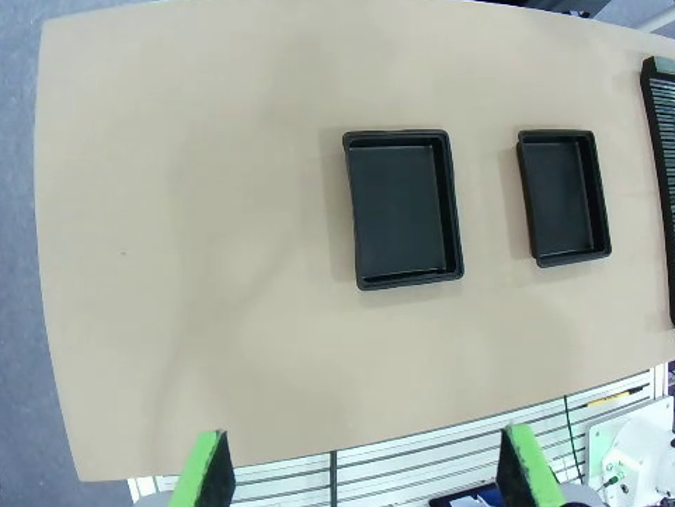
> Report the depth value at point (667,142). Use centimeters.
71.6
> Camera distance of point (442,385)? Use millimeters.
641
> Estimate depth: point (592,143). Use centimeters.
67.2
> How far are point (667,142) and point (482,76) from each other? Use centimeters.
36.1
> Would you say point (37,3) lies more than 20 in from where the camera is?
Yes.
